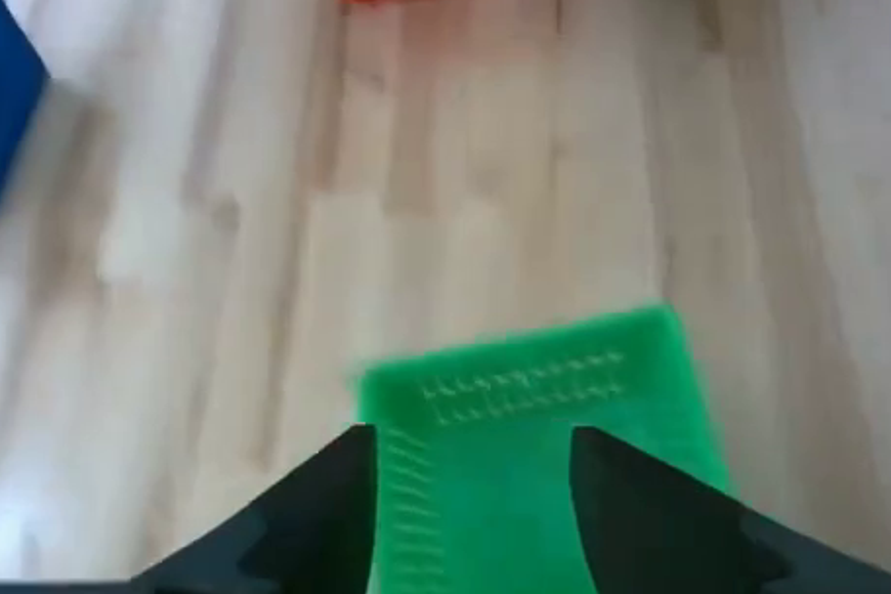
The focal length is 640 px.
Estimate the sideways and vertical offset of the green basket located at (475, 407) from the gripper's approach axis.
Right 0.012 m and down 0.054 m.
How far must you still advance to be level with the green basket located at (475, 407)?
About 0.129 m.
